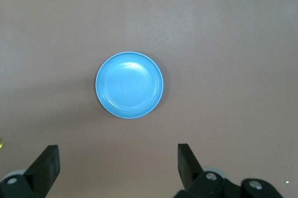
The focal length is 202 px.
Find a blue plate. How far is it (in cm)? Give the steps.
Location: (129, 86)
Opposite edges: (95, 89), (163, 81)
Apparent span = √((163 - 95)² + (89 - 81)²) = 68 px
True span ≈ 19.9 cm
Depth = focal length · true span / apparent span = 202 · 19.9 / 68 = 59.1 cm
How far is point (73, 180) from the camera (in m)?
0.649
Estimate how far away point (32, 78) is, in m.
0.613
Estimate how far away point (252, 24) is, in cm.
58.9
